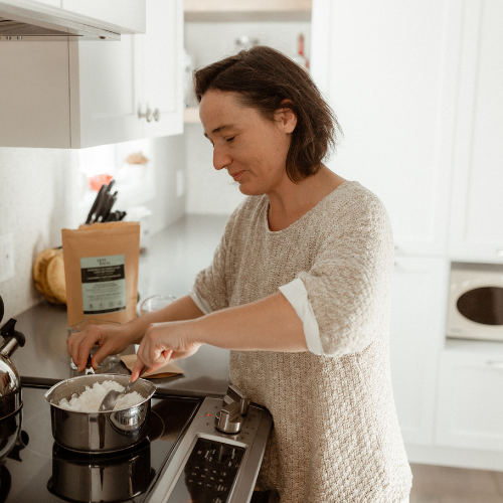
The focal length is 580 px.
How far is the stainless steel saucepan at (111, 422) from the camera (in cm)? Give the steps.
Edge pixels: (44, 396), (153, 396)
Real span: about 18.2 cm
Span in the image = 153 - 44 = 109 px
Distance = focal length * real span / span in the image = 580 * 18.2 / 109 = 96.8 cm
